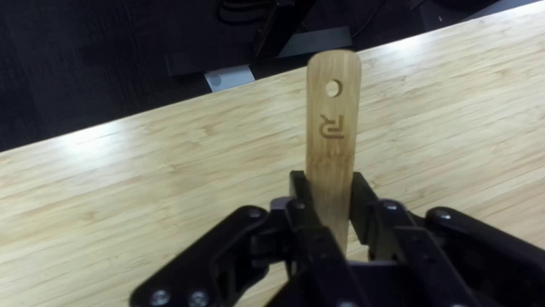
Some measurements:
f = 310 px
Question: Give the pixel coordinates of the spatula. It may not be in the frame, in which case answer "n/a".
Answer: 332,149

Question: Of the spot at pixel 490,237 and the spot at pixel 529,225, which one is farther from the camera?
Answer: spot at pixel 529,225

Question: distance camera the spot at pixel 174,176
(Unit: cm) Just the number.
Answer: 22.7

